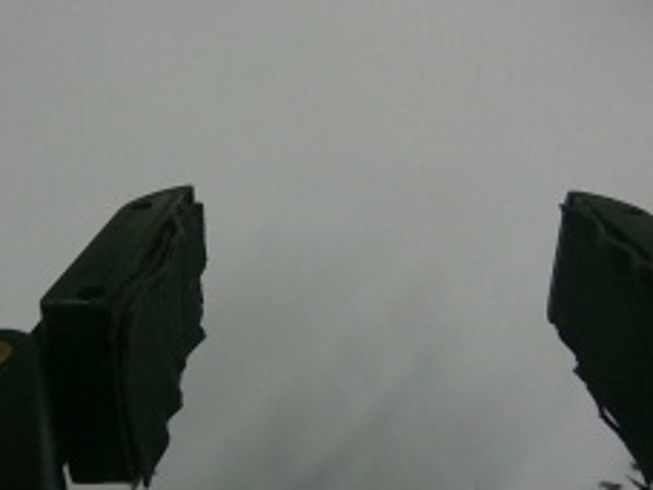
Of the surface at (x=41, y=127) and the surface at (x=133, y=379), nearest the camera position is the surface at (x=133, y=379).
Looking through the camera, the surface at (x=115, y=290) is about 0.07 m away.
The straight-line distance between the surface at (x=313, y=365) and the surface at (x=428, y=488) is 0.05 m.
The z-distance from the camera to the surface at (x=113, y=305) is 0.07 m.
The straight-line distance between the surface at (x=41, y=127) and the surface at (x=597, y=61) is 0.23 m.
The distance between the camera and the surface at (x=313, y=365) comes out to 0.18 m.
